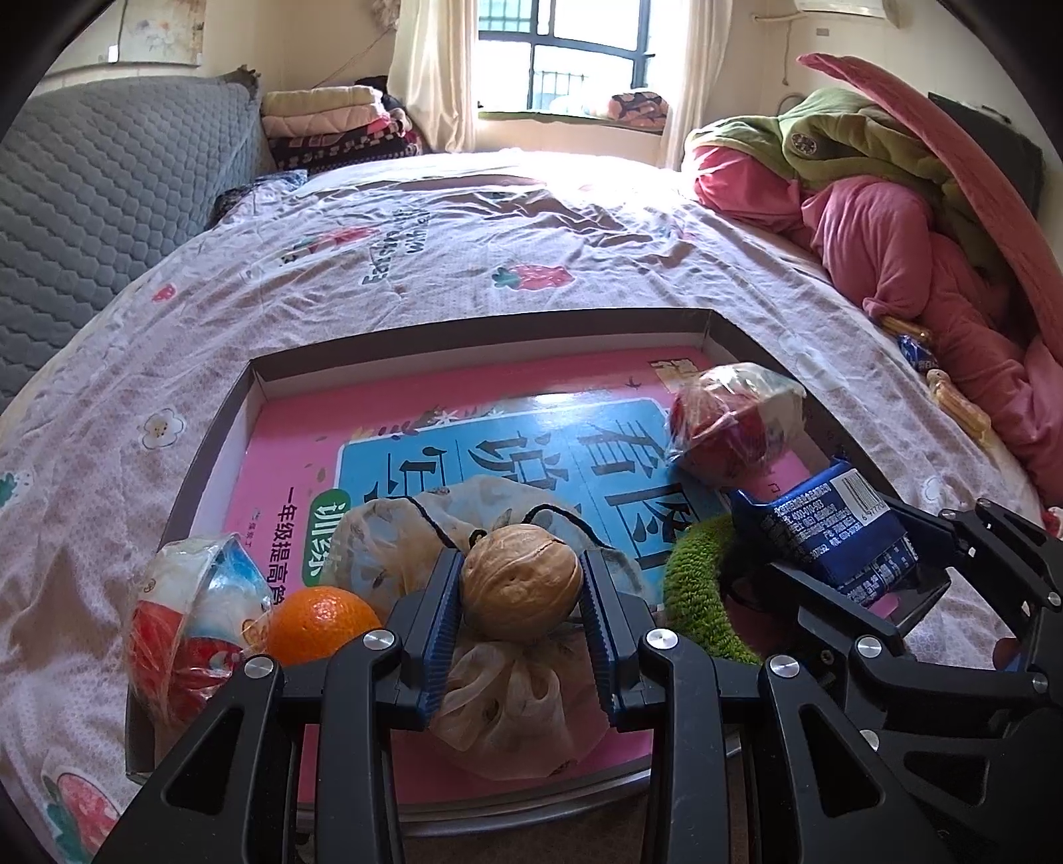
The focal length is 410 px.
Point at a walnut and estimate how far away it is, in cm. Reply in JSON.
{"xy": [520, 577], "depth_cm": 10.0}
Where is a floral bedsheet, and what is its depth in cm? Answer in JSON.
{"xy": [464, 252], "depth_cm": 37.7}
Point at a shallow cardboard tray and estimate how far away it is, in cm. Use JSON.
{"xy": [220, 432], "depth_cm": 16.6}
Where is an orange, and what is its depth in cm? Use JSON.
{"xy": [322, 625], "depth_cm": 9.0}
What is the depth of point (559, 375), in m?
0.233
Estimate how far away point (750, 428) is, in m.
0.144
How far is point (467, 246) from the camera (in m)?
0.388
